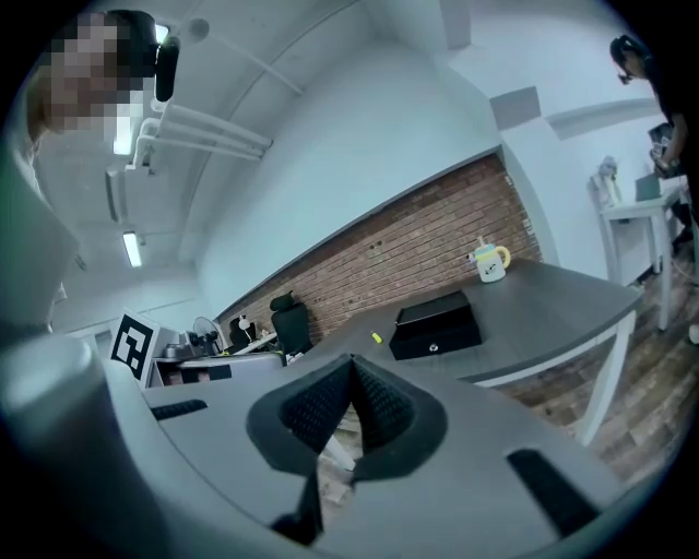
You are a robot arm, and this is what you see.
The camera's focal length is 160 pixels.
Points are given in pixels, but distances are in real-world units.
How far off is point <336, 134> from point <431, 284>? Roughly is fine. Answer: ~5 feet
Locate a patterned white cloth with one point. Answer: can't see any patterned white cloth
Can you see the box? (Y/N) Answer: Y
what depth is point <228, 302> at
Roughly is fine. Answer: ~8 feet
